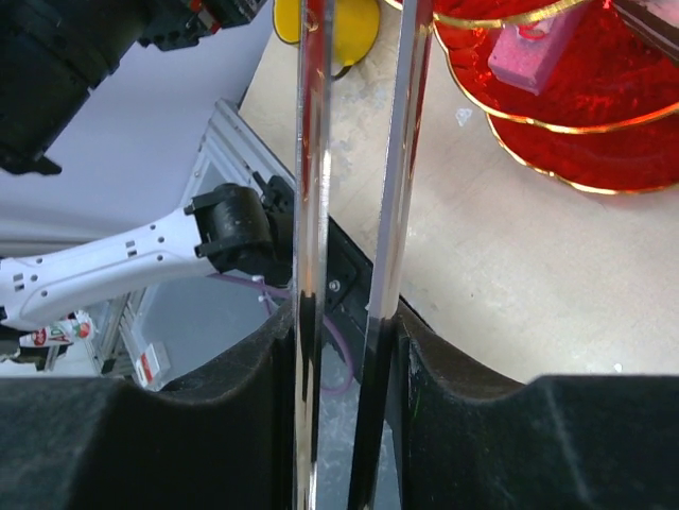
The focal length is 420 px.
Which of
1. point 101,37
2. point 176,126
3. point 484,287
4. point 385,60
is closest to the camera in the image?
point 101,37

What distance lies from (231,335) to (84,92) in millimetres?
469

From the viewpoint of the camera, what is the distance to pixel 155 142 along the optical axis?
0.66 m

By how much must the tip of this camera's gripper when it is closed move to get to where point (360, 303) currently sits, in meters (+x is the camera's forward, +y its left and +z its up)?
(0.330, -0.017, -0.033)

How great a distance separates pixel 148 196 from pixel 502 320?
616 millimetres

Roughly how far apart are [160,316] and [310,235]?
0.78m

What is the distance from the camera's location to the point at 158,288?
0.80 m

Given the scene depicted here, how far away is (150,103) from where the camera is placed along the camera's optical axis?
0.61 m

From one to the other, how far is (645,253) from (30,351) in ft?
5.59

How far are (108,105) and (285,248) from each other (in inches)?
13.76

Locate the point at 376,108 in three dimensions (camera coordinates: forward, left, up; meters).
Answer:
(0.465, -0.033, 0.169)

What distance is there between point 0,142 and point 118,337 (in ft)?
3.36

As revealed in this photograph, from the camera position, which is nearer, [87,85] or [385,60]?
[87,85]

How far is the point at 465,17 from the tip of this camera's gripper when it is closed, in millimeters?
197

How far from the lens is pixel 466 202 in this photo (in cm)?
39.6

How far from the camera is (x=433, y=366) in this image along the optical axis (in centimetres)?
8.4

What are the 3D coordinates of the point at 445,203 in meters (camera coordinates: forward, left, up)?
(0.411, -0.097, 0.056)

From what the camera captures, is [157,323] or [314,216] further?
[157,323]

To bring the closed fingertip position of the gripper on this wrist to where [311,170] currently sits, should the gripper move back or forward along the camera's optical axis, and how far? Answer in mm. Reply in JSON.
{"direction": "back", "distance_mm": 49}

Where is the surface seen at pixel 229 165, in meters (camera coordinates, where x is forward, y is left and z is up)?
(0.648, 0.182, 0.148)

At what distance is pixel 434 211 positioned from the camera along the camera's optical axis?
41.8 centimetres

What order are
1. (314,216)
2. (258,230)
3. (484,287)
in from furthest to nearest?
(258,230)
(484,287)
(314,216)

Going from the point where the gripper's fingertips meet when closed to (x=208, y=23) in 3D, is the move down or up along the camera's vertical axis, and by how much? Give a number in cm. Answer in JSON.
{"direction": "up", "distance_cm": 15.0}

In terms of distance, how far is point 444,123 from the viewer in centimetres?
40.9

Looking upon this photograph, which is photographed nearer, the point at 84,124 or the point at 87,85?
the point at 87,85

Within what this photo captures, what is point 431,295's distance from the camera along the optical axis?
423mm

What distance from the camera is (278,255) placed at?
45.8cm
